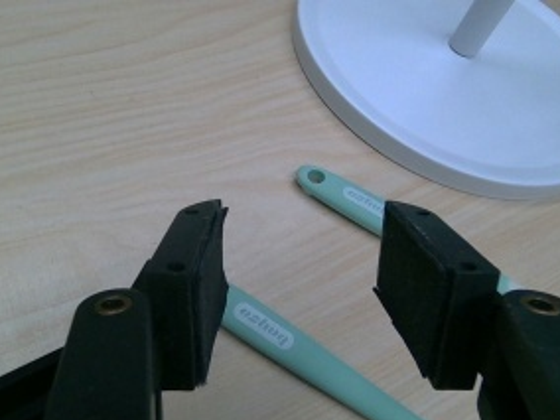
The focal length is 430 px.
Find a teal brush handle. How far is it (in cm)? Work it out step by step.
Position in the image: (253, 322)
Endpoints: (344, 403), (362, 377)
Size in pixels = sqrt((362 - 344)**2 + (403 - 377)**2) = 32 px
Real size ~ 1.1 cm
Depth = focal length * real size / size in pixels = 430 * 1.1 / 32 = 14.8 cm
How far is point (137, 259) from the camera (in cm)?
16.4
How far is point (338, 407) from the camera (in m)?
0.152
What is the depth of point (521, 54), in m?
0.271
